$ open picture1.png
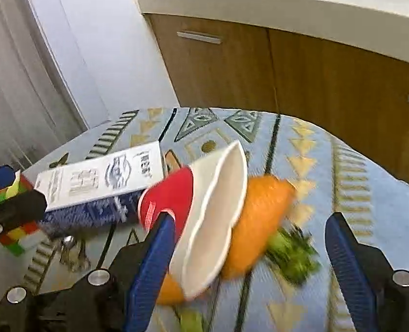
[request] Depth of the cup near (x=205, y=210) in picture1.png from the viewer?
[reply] The range from the camera to the cup near (x=205, y=210) in picture1.png is 168mm.
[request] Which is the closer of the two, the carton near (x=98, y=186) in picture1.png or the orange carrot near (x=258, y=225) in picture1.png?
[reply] Comparing the carton near (x=98, y=186) in picture1.png and the orange carrot near (x=258, y=225) in picture1.png, the smaller distance from the camera belongs to the orange carrot.
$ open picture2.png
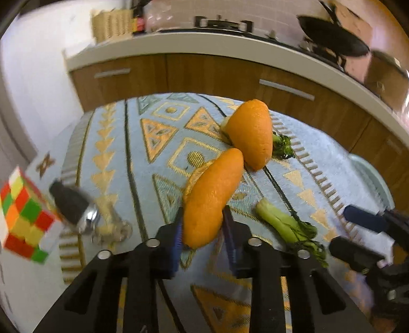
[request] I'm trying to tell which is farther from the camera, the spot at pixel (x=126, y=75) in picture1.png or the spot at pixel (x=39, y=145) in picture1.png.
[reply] Comparing the spot at pixel (x=39, y=145) in picture1.png and the spot at pixel (x=126, y=75) in picture1.png, the more distant object is the spot at pixel (x=39, y=145) in picture1.png.
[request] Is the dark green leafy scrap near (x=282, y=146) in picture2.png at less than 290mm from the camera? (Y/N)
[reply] Y
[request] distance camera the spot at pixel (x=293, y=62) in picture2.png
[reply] The spot at pixel (x=293, y=62) in picture2.png sits 254mm from the camera.
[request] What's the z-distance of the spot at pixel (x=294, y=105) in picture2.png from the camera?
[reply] The estimated depth of the spot at pixel (x=294, y=105) in picture2.png from the camera is 344mm.
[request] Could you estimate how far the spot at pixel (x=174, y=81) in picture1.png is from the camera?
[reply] Relative to the camera, the spot at pixel (x=174, y=81) in picture1.png sits at a depth of 779mm.
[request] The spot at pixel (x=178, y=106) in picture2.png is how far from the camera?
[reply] The camera is separated from the spot at pixel (x=178, y=106) in picture2.png by 226mm.
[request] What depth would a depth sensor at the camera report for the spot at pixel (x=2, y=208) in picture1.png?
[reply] The camera sees the spot at pixel (x=2, y=208) in picture1.png at a depth of 147mm.
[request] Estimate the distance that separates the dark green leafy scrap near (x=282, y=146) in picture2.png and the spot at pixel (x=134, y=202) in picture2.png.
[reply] Measured in 3D, the distance from the dark green leafy scrap near (x=282, y=146) in picture2.png to the spot at pixel (x=134, y=202) in picture2.png is 160mm.
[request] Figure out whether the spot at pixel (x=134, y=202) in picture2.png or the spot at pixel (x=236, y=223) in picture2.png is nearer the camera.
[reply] Checking the spot at pixel (x=236, y=223) in picture2.png against the spot at pixel (x=134, y=202) in picture2.png, the one with less depth is the spot at pixel (x=236, y=223) in picture2.png.
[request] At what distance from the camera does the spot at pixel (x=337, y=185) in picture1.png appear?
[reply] The distance from the camera to the spot at pixel (x=337, y=185) in picture1.png is 230mm.
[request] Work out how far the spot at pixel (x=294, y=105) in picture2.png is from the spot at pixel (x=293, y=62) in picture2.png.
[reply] The spot at pixel (x=294, y=105) in picture2.png and the spot at pixel (x=293, y=62) in picture2.png are 119mm apart.
